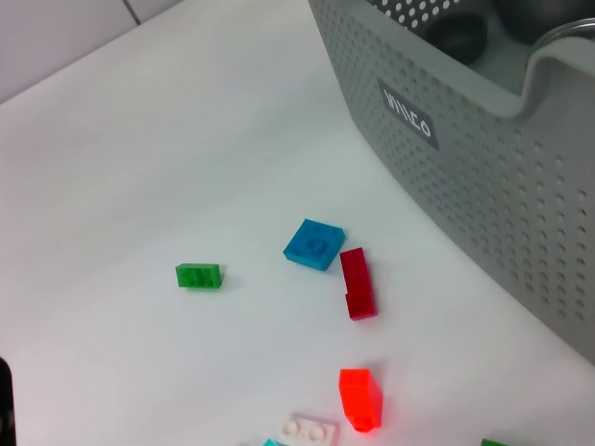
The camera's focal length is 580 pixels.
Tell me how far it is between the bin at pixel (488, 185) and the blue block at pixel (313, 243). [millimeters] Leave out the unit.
158
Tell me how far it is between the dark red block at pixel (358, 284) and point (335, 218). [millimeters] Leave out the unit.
69
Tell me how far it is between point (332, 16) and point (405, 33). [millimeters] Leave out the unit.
100
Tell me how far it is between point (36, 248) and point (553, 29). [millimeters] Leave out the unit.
457
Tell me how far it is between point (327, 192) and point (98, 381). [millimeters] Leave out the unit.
210
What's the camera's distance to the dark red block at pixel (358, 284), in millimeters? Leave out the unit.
366
